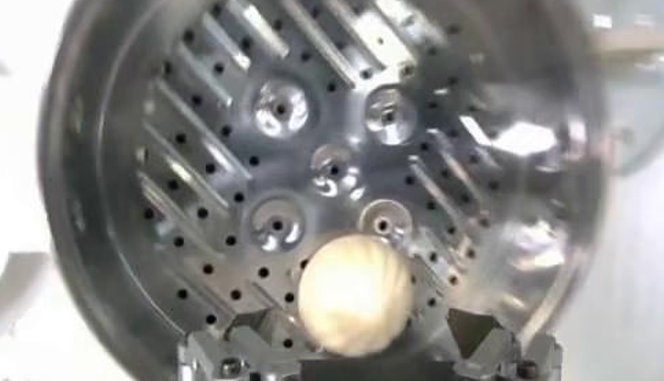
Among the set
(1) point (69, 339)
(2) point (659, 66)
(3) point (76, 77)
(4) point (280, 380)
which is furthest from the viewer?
(2) point (659, 66)

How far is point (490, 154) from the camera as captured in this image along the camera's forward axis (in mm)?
326

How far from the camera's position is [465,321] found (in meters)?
0.199

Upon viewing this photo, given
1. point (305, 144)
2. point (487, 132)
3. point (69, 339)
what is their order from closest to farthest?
point (305, 144) → point (487, 132) → point (69, 339)

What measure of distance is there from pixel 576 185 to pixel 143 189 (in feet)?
0.867

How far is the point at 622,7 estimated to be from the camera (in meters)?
0.515

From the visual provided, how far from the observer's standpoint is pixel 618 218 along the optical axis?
0.542 m

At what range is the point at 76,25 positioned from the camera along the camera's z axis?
20.0 centimetres

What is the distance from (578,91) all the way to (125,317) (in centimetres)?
28.4

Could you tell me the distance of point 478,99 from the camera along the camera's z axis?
322mm

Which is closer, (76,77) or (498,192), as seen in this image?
(76,77)

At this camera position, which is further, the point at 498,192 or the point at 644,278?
the point at 644,278

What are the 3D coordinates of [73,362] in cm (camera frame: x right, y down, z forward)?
(-24.0, 16.0, 41.6)

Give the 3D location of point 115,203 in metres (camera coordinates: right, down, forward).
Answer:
(-0.123, 0.008, 0.262)

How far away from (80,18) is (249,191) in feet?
0.423

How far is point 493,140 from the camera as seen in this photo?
1.071 ft

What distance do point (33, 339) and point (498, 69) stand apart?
452mm

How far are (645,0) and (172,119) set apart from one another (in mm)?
546

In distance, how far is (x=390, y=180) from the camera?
0.310m

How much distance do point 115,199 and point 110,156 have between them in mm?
24

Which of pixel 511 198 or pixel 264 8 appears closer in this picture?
pixel 264 8

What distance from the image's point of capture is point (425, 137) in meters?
0.313

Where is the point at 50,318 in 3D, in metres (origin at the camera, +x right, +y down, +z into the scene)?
(-0.254, 0.116, 0.408)
